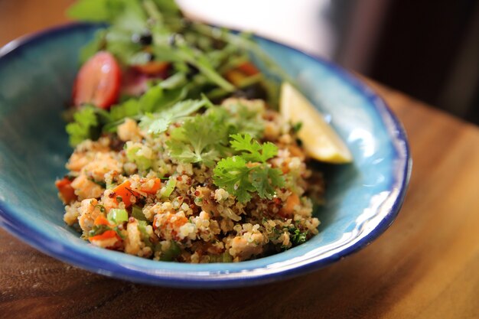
* **the red tomato slice width estimate:** 2.8 cm.
* **the cilantro sprig seen at 249,170 grasp width:** 3.1 cm.
* **length of the lemon wedge:** 5.8 cm.
